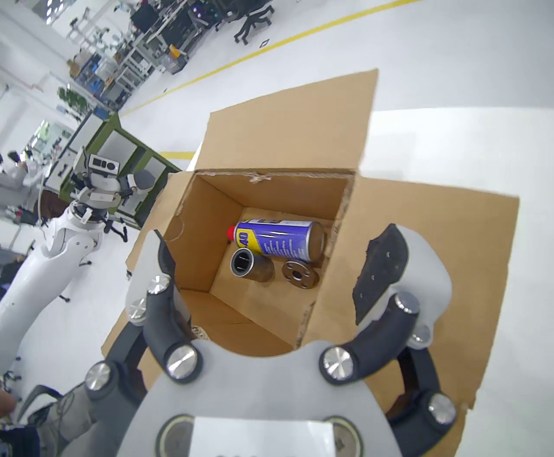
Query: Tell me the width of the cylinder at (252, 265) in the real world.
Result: About 1.8 in.
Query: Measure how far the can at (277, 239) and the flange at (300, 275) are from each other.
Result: About 2.8 in.
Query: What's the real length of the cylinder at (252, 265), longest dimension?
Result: About 3.2 in.
